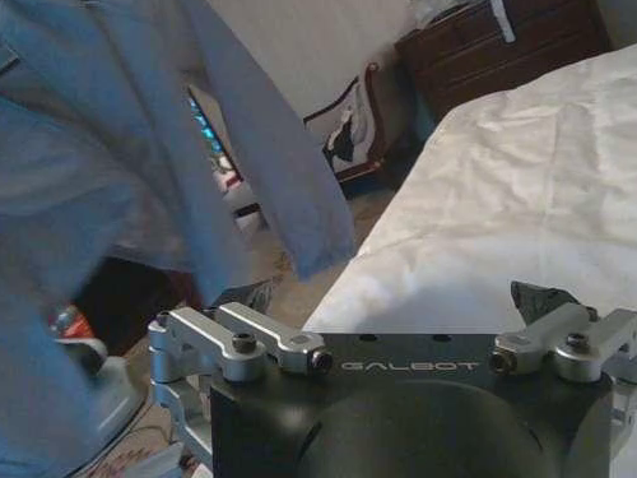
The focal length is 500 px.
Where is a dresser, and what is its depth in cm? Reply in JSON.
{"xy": [460, 60], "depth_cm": 313.4}
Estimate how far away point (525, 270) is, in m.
0.67
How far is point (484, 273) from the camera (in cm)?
71.1
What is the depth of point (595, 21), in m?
2.77
